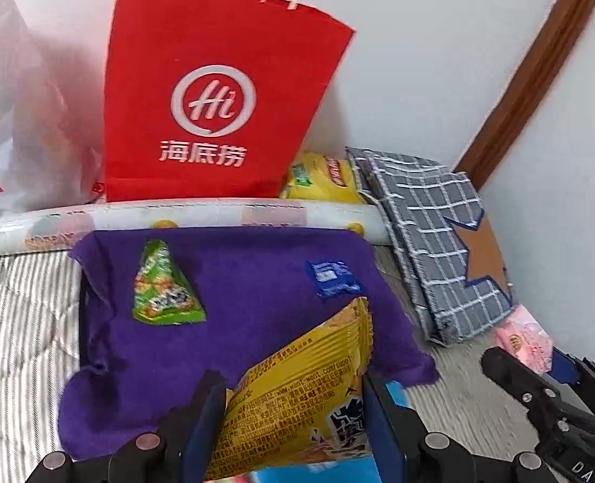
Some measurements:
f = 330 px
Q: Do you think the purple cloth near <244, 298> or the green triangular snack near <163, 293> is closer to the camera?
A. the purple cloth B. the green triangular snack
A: B.
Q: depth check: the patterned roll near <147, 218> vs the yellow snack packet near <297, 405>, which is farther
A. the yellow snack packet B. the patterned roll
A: B.
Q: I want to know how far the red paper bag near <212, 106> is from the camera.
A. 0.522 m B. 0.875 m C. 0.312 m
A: C.
